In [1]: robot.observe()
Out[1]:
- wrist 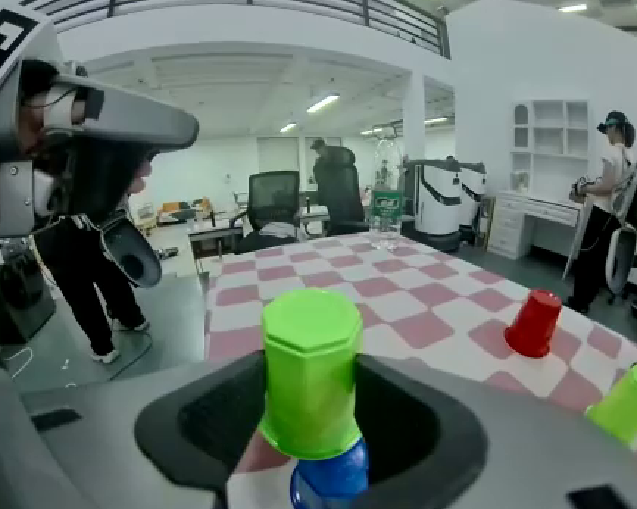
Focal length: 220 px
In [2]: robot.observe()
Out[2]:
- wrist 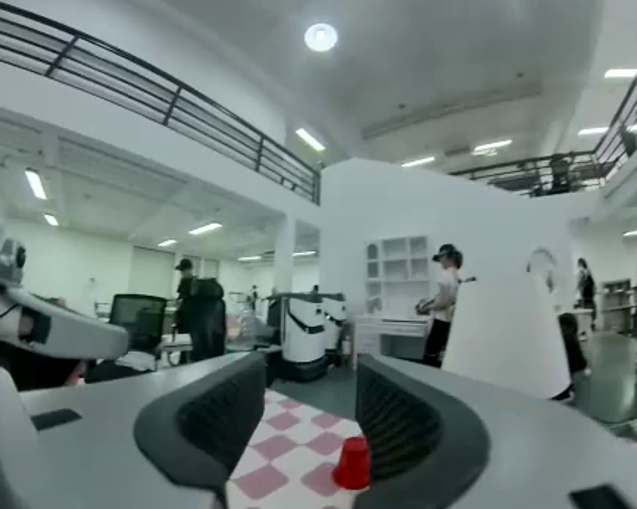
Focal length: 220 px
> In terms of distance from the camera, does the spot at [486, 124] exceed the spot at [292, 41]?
yes
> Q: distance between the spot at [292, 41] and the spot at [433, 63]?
roughly 316 cm
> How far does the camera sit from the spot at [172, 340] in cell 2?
Its depth is about 211 cm.
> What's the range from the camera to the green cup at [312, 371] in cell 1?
The camera is 8 cm from the green cup at [312, 371] in cell 1.
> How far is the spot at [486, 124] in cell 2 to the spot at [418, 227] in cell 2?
Around 531 cm, point to point.
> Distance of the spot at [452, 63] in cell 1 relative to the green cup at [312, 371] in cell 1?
Close to 445 cm.
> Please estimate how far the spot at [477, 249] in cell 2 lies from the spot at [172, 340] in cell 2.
Roughly 396 cm.
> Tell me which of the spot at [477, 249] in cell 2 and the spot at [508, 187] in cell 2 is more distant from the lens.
The spot at [508, 187] in cell 2 is further away.
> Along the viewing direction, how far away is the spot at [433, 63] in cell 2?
Roughly 376 cm from the viewpoint.
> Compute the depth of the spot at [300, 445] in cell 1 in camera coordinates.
8 cm, roughly.
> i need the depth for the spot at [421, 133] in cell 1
Approximately 270 cm.
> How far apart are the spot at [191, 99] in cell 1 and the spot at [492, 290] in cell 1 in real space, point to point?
About 489 cm, straight-line.
